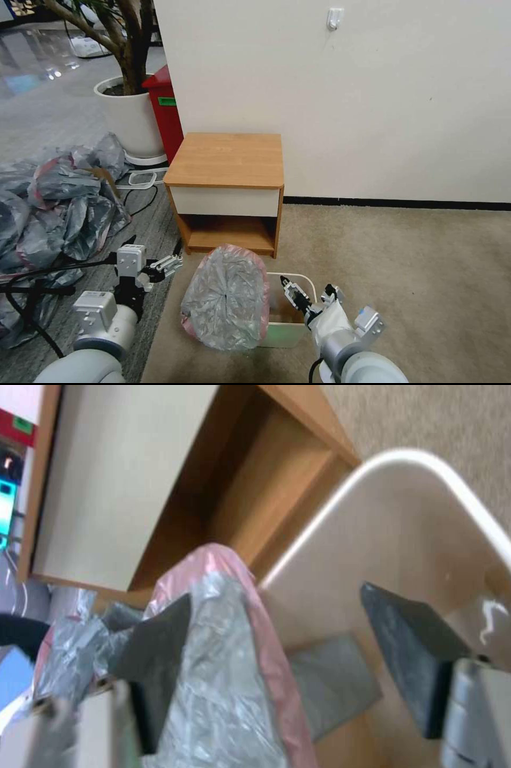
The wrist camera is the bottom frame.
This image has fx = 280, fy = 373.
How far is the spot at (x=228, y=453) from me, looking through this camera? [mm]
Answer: 730 millimeters
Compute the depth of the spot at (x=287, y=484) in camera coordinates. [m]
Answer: 0.549 meters
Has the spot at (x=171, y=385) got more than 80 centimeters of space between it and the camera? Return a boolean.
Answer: false
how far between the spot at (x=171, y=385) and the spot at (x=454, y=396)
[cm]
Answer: 39.7 centimeters
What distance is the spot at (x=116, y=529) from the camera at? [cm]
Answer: 45.7 centimeters
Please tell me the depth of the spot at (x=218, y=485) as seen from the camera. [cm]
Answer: 74.8 centimeters
